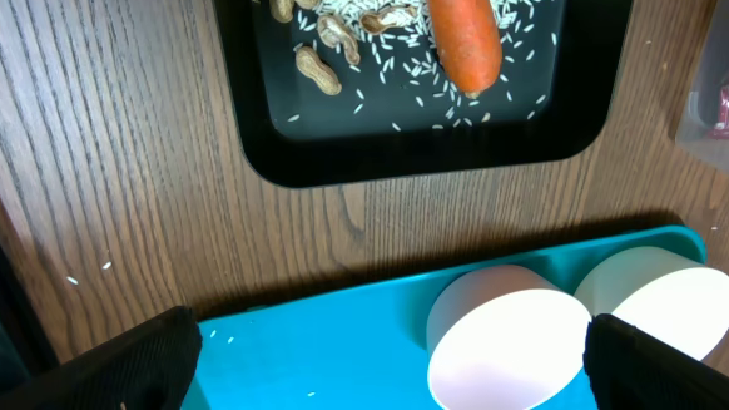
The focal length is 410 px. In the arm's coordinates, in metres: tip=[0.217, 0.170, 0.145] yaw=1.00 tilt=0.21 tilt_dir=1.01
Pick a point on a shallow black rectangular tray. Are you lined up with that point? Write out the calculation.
Shallow black rectangular tray: pixel (337, 148)
Spot straight below the gripper: (335, 130)
Error right in the picture ≈ 0.001 m
Error up in the picture ≈ -0.010 m
Picture right, in the arm's axes = (cos(yaw), sin(yaw)) = (cos(1.00), sin(1.00)) = (0.540, 0.841)
Picture up, in the arm's axes = (-sin(yaw), cos(yaw)) = (-0.841, 0.540)
Move = error right × picture right + error up × picture up = 0.001 × (0.540, 0.841) + (-0.010) × (-0.841, 0.540) = (0.009, -0.005) m
Goal = tip + move = (0.217, 0.170) + (0.009, -0.005) = (0.226, 0.165) m
Distance to move = √(0.009² + (-0.005)²) = 0.010 m
Lined up (within 0.02 m)? 0.010 < 0.02, so yes
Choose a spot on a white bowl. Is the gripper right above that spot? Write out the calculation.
White bowl: pixel (672, 296)
Spot straight below the gripper: (335, 130)
Error right in the picture ≈ 0.224 m
Error up in the picture ≈ -0.119 m
Picture right, in the arm's axes = (cos(yaw), sin(yaw)) = (cos(1.00), sin(1.00)) = (0.540, 0.841)
Picture up, in the arm's axes = (-sin(yaw), cos(yaw)) = (-0.841, 0.540)
Move = error right × picture right + error up × picture up = 0.224 × (0.540, 0.841) + (-0.119) × (-0.841, 0.540) = (0.221, 0.124) m
Goal = tip + move = (0.217, 0.170) + (0.221, 0.124) = (0.438, 0.294) m
Distance to move = √(0.221² + 0.124²) = 0.253 m
Lined up (within 0.02 m)? 0.253 ≥ 0.02, so no
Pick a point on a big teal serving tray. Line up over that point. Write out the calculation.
Big teal serving tray: pixel (323, 351)
Spot straight below the gripper: (335, 130)
Error right in the picture ≈ -0.016 m
Error up in the picture ≈ -0.171 m
Picture right, in the arm's axes = (cos(yaw), sin(yaw)) = (cos(1.00), sin(1.00)) = (0.540, 0.841)
Picture up, in the arm's axes = (-sin(yaw), cos(yaw)) = (-0.841, 0.540)
Move = error right × picture right + error up × picture up = -0.016 × (0.540, 0.841) + (-0.171) × (-0.841, 0.540) = (0.135, -0.106) m
Goal = tip + move = (0.217, 0.170) + (0.135, -0.106) = (0.352, 0.064) m
Distance to move = √(0.135² + (-0.106)²) = 0.172 m
Lined up to begin with (within 0.02 m)? 0.172 ≥ 0.02, so no
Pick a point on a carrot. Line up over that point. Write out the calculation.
Carrot: pixel (462, 16)
Spot straight below the gripper: (335, 130)
Error right in the picture ≈ 0.059 m
Error up in the picture ≈ 0.060 m
Picture right, in the arm's axes = (cos(yaw), sin(yaw)) = (cos(1.00), sin(1.00)) = (0.540, 0.841)
Picture up, in the arm's axes = (-sin(yaw), cos(yaw)) = (-0.841, 0.540)
Move = error right × picture right + error up × picture up = 0.059 × (0.540, 0.841) + 0.060 × (-0.841, 0.540) = (-0.019, 0.082) m
Goal = tip + move = (0.217, 0.170) + (-0.019, 0.082) = (0.198, 0.252) m
Distance to move = √((-0.019)² + 0.082²) = 0.084 m
Lined up to begin with (within 0.02 m)? 0.084 ≥ 0.02, so no
